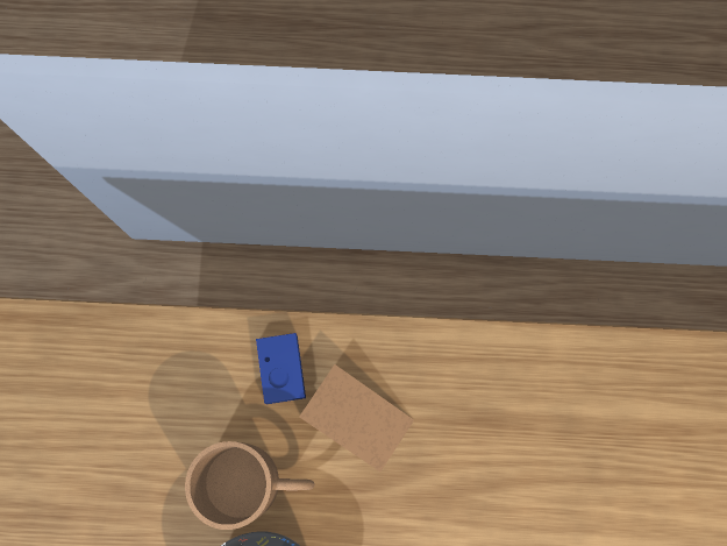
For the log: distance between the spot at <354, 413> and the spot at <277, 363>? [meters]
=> 0.10
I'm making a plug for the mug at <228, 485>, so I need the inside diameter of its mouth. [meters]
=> 0.08
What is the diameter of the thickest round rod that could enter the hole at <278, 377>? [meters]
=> 0.02
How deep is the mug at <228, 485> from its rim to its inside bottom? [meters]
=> 0.09
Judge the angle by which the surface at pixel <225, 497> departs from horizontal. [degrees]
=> 0
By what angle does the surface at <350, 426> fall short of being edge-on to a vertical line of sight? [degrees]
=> 70
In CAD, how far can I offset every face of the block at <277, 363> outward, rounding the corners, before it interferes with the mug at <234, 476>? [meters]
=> 0.05
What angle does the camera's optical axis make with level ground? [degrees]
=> 79
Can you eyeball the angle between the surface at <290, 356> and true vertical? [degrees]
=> 90
